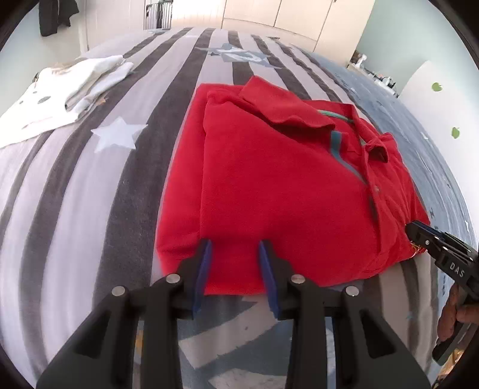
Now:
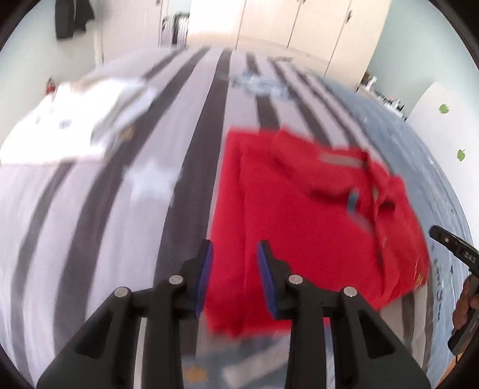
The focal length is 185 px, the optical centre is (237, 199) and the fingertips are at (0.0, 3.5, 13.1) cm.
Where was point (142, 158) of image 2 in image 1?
[111, 117]
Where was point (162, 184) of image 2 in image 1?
[127, 139]
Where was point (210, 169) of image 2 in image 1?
[176, 122]
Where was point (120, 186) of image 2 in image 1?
[86, 144]
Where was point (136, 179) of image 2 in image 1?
[102, 136]
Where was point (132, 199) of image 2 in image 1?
[96, 154]
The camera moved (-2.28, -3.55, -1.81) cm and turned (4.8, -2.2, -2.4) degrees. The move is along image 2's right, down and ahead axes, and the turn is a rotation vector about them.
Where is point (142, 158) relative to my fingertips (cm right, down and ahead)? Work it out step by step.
Same point in image 1: (111, 117)
Lens distortion: too large to triangulate
Estimated depth ~ 18.7 cm
Right of the camera ~ -10.9 cm
Down from the camera ~ -4.6 cm
From the fingertips = (right, down, depth) - fingertips = (-10.9, -4.6, 18.7) - (0.0, 3.5, 13.1) = (-10.9, -8.1, 5.6) cm
Between the fingers? no
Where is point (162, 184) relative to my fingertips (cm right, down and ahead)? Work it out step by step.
Same point in image 1: (127, 139)
Lens distortion: too large to triangulate
Estimated depth ~ 17.2 cm
Right of the camera ~ -7.4 cm
Down from the camera ~ -1.4 cm
From the fingertips = (right, down, depth) - fingertips = (-7.4, -1.4, 17.2) - (0.0, 3.5, 13.1) = (-7.4, -4.9, 4.1) cm
Between the fingers? no
